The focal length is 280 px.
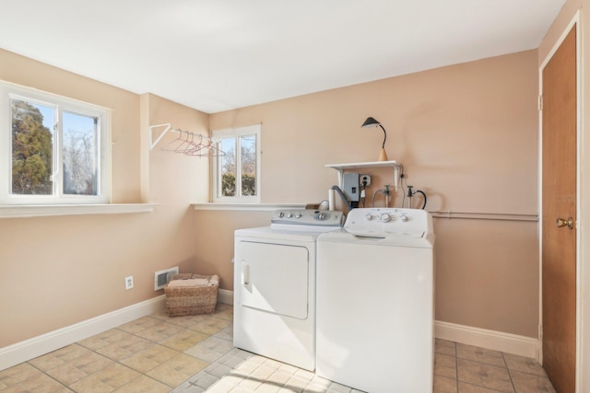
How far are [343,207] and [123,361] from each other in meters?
2.11

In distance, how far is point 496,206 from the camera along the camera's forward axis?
214cm

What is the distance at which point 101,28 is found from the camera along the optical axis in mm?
1774

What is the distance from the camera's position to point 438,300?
7.69ft

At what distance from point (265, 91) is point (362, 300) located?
2.14 meters

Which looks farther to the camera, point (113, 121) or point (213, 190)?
point (213, 190)

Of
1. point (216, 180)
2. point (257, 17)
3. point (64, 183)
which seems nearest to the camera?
point (257, 17)

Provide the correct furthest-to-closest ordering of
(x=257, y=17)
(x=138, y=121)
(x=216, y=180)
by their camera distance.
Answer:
(x=216, y=180), (x=138, y=121), (x=257, y=17)

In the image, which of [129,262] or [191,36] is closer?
[191,36]

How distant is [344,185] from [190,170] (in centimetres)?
183

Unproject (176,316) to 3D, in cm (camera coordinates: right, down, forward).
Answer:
(-115, 117, 277)

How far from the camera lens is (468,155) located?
2.23 metres

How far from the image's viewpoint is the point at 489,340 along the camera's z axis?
218 centimetres

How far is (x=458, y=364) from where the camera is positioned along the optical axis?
6.48 ft

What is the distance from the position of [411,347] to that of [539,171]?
1.54m

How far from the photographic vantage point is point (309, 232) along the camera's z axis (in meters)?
2.14

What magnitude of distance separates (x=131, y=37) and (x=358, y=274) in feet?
6.97

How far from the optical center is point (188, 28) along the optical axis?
5.90 feet

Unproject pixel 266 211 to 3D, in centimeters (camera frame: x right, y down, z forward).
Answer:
(-30, 16, 301)

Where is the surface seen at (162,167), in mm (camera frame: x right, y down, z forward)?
(-1394, -311, 3000)

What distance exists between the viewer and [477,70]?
2201 mm

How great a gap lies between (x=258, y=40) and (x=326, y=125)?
110 centimetres

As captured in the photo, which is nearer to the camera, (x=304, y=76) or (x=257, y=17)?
(x=257, y=17)
